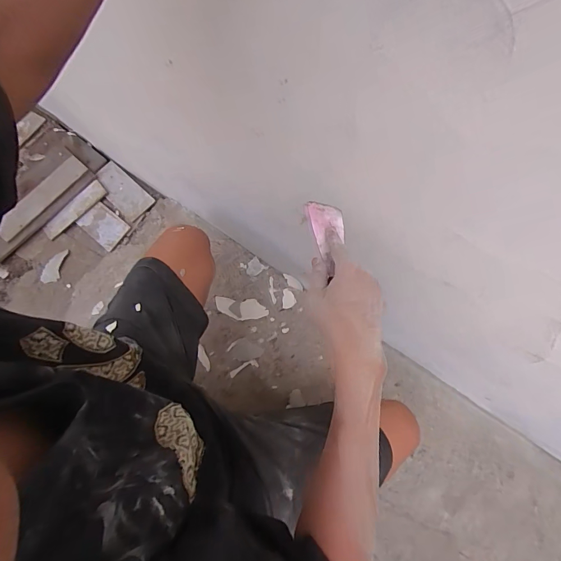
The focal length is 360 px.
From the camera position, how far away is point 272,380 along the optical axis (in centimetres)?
83.3

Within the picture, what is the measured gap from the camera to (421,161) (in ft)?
1.186

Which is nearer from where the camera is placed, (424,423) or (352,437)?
(352,437)

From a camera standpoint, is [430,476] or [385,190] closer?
[385,190]

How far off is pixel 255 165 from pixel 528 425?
0.703 m

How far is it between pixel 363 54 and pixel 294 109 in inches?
4.79

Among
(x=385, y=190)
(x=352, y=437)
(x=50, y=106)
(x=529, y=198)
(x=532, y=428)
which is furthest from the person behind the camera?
(x=50, y=106)

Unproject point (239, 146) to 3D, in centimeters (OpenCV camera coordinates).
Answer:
(-6.4, -21.1, 57.1)

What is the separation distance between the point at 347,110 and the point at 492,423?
29.54 inches

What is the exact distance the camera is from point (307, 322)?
2.835ft

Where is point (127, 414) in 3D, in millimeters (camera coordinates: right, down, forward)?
(-130, 114, 306)

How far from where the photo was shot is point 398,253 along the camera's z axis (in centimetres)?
49.9

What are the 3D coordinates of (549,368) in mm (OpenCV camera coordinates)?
(385, 126, 519)

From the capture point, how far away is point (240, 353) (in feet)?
2.785

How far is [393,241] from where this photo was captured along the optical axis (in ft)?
1.571

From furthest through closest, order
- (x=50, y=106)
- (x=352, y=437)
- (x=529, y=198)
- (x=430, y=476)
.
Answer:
(x=50, y=106) → (x=430, y=476) → (x=529, y=198) → (x=352, y=437)

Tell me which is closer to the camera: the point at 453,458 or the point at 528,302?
the point at 528,302

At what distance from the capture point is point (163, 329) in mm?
608

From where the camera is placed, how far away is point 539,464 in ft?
2.516

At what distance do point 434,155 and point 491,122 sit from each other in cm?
5.6

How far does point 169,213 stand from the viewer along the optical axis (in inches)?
38.28

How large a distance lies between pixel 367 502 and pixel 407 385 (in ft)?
1.863

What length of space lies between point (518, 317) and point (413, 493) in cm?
49.5
